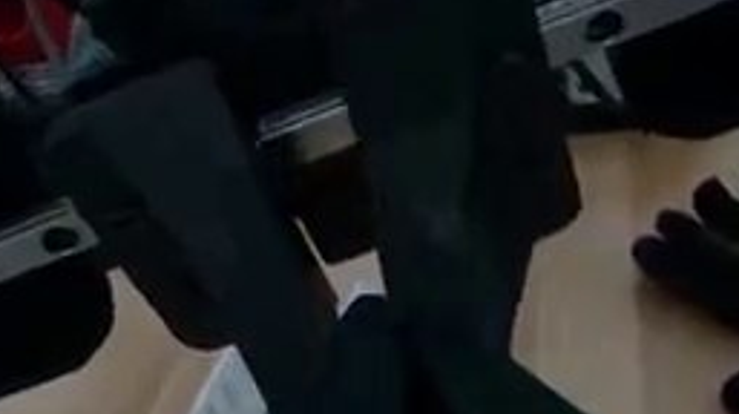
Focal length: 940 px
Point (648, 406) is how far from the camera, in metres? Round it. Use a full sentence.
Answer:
The estimated depth of point (648, 406) from the camera is 0.38 m.
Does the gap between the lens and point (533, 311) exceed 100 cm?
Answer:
Nope
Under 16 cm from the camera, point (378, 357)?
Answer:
Yep
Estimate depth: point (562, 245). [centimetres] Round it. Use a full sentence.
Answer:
The estimated depth of point (562, 245) from the camera is 47 cm.
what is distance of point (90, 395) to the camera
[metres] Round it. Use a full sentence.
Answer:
From where the picture was taken, point (90, 395) is about 0.45 m away.
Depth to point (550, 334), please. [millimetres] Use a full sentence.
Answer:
The distance from the camera to point (550, 334) is 421 mm.
